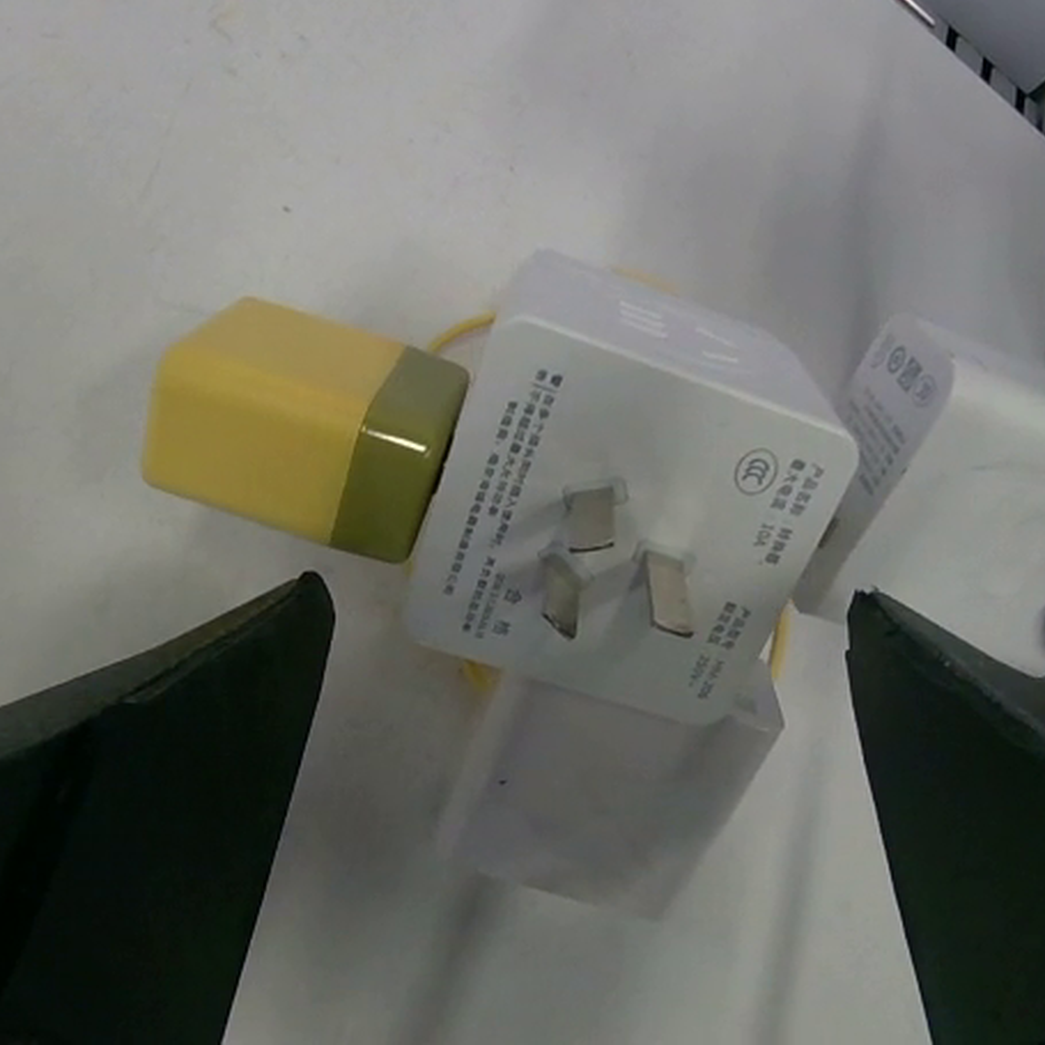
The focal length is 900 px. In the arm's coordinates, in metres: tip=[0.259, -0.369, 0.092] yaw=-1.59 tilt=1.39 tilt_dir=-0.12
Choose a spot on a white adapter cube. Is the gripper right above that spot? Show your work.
White adapter cube: pixel (586, 798)
Where the gripper would land: (585, 606)
Gap right in the image ≈ 0.013 m
Gap up in the image ≈ -0.026 m
Image right, in the arm's axes = (cos(yaw), sin(yaw)) = (cos(-1.59), sin(-1.59)) = (-0.019, -1.000)
Image up, in the arm's axes = (-sin(yaw), cos(yaw)) = (1.000, -0.019)
Move = gap right × image right + gap up × image up = 0.013 × (-0.019, -1.000) + (-0.026) × (1.000, -0.019) = (-0.026, -0.013) m
New position = tip + move = (0.259, -0.369) + (-0.026, -0.013) = (0.233, -0.382) m
Length of the move = √((-0.026)² + (-0.013)²) = 0.029 m
Lined up (within 0.02 m)? 0.029 ≥ 0.02, so no
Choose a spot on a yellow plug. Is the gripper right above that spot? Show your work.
Yellow plug: pixel (299, 423)
Where the gripper would land: (585, 606)
Gap right in the image ≈ -0.050 m
Gap up in the image ≈ 0.017 m
Image right, in the arm's axes = (cos(yaw), sin(yaw)) = (cos(-1.59), sin(-1.59)) = (-0.019, -1.000)
Image up, in the arm's axes = (-sin(yaw), cos(yaw)) = (1.000, -0.019)
Move = gap right × image right + gap up × image up = -0.050 × (-0.019, -1.000) + 0.017 × (1.000, -0.019) = (0.018, 0.050) m
New position = tip + move = (0.259, -0.369) + (0.018, 0.050) = (0.277, -0.319) m
Length of the move = √(0.018² + 0.050²) = 0.053 m
Lined up (within 0.02 m)? 0.053 ≥ 0.02, so no
